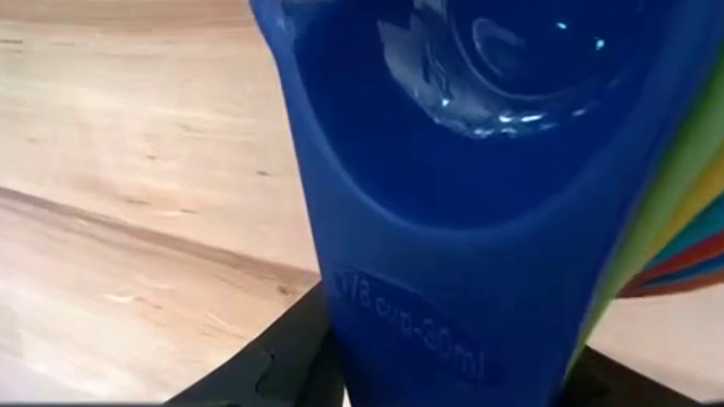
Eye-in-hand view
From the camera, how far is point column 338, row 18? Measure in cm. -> Around 7.0 centimeters.
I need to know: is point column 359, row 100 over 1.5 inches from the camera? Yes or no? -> yes
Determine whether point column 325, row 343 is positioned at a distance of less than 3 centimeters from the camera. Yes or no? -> no
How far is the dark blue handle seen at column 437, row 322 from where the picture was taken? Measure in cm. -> It's roughly 6.9 centimeters from the lens.
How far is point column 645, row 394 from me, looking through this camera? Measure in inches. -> Maybe 2.4 inches.
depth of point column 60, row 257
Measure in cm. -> About 20.7 centimeters from the camera.
